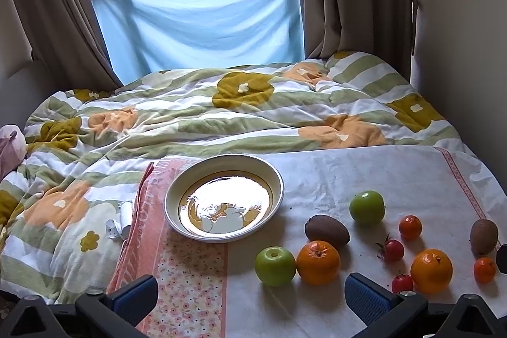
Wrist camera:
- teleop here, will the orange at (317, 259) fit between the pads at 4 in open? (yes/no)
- yes
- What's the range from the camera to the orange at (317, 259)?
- 14.0 in
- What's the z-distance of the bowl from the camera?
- 19.7 in
